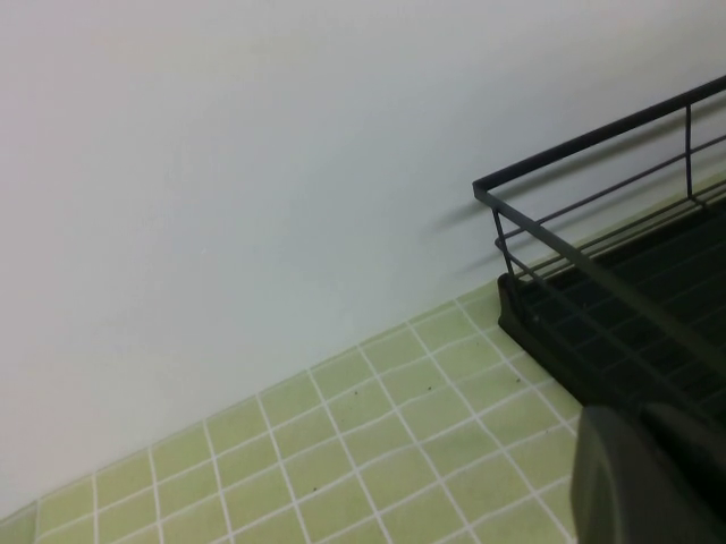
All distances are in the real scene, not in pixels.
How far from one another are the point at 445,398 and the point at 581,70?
0.864ft

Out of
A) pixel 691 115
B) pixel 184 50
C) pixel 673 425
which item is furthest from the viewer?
pixel 691 115

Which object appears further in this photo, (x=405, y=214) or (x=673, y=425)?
(x=405, y=214)

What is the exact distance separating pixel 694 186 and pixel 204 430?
474 millimetres

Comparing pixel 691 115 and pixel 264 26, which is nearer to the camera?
pixel 264 26

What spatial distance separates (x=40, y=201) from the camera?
0.41 m

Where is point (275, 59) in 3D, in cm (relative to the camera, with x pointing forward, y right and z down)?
(42.6, -5.2, -14.1)

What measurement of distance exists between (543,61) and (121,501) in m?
0.44

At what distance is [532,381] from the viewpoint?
0.49 metres

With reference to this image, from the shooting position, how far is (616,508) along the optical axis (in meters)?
0.08

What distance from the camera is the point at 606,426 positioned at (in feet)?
0.33

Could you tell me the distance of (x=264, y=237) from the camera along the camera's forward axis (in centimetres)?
48.2

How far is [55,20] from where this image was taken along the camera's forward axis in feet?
1.21

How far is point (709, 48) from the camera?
0.55m

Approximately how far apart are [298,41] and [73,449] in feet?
1.08

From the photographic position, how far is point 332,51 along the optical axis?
438mm

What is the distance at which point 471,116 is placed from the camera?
49.9 cm

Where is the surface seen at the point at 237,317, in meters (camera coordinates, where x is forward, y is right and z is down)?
(0.506, -0.089, 0.023)

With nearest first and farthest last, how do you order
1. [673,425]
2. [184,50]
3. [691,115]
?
[673,425] < [184,50] < [691,115]

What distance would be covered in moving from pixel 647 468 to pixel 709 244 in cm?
52.6

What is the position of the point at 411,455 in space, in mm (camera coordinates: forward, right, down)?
(464, 35, 113)

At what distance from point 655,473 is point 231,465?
1.451 feet

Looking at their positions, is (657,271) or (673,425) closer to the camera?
(673,425)
